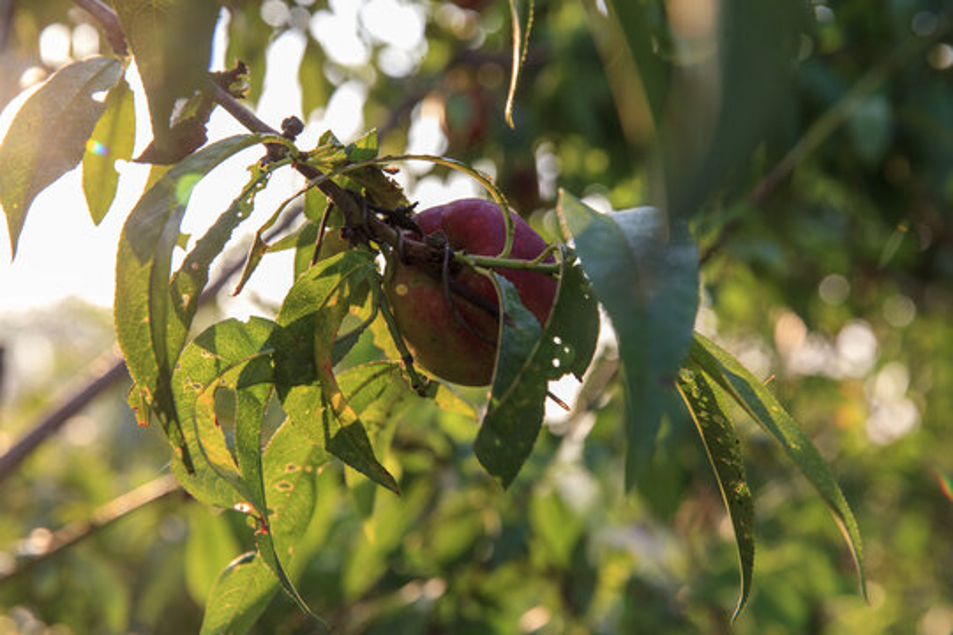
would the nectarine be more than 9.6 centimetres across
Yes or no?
No.
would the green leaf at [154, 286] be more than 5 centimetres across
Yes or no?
No.
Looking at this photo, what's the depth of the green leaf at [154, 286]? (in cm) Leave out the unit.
42.2
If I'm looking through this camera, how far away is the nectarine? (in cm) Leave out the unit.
50.1
